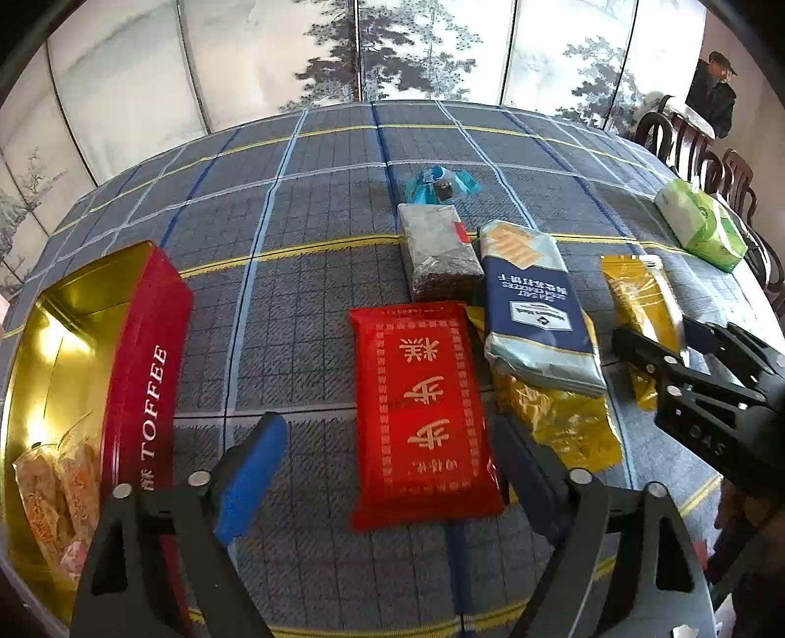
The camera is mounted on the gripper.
Q1. How much distance separates the camera from the red packet near x=423, y=459 (centimetres)?
A1. 11.2 cm.

Q2. Looking at the picture, what's the actual width of the red packet near x=423, y=459 (centimetres)?
A2. 5.3 cm.

Q3. the depth at the blue biscuit pack near x=538, y=339 (centimetres)?
A3. 11.4 cm.

